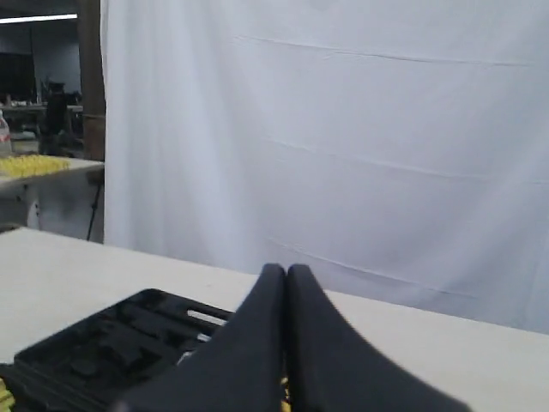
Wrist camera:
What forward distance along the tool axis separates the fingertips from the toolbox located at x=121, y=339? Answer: 30.5 cm.
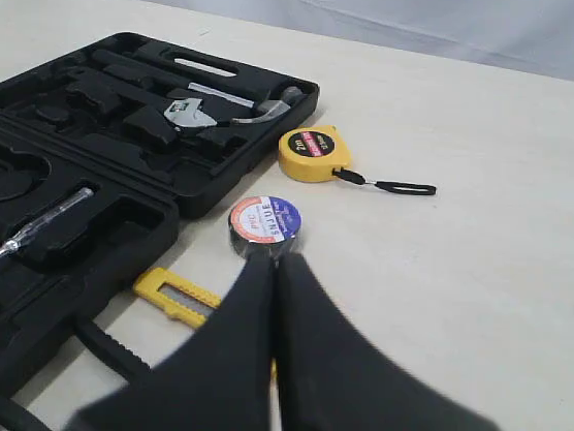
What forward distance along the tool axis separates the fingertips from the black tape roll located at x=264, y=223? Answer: 23.1 cm.
